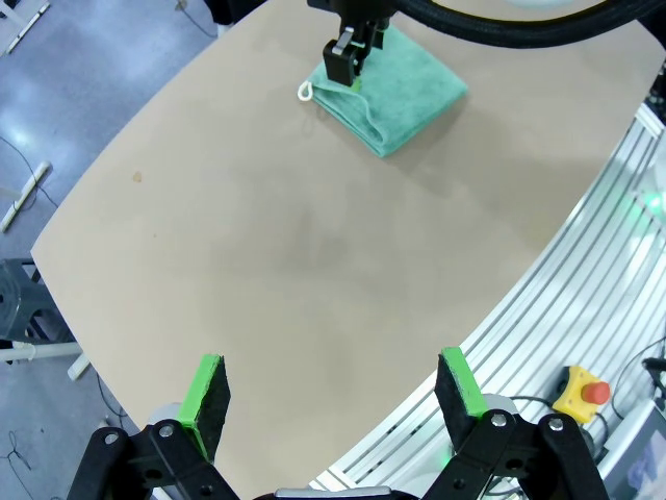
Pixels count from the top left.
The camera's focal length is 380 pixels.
Give me the depth of the spot at pixel x=76, y=82.
A) 8516 mm B) 2841 mm C) 1641 mm D) 4919 mm
C
depth of the spot at pixel x=367, y=317
A) 730 mm B) 467 mm
B
I want to know how far the spot at pixel x=551, y=109 is from the camera.
A) 300 mm B) 766 mm C) 480 mm D) 1223 mm
C
Distance between the spot at pixel x=251, y=433 and the spot at pixel x=234, y=232 please
A) 134 mm B) 554 mm C) 273 mm
C
What is the true 3D distance from the spot at pixel x=551, y=109 to the spot at pixel x=367, y=317?
A) 662 mm B) 417 mm
B
